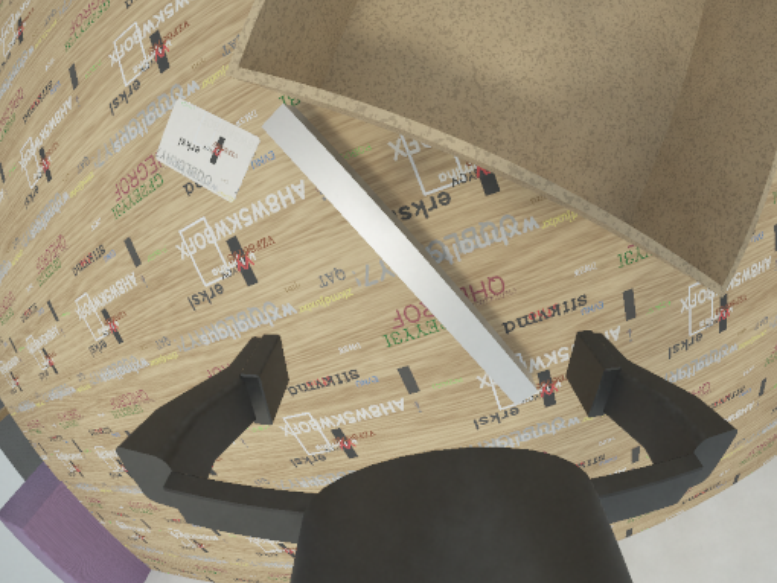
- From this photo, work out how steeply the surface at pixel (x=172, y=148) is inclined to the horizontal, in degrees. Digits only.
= 0
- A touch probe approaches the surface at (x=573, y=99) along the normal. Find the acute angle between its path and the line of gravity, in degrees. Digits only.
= 0
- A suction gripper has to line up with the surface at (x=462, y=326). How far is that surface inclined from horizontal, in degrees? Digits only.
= 0
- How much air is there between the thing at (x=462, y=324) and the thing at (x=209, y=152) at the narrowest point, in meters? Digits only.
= 0.015
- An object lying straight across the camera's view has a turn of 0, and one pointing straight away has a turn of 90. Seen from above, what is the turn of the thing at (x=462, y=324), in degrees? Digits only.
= 48
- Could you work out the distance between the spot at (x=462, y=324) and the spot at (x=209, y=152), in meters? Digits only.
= 0.227
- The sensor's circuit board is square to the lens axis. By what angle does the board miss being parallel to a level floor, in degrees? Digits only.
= 22
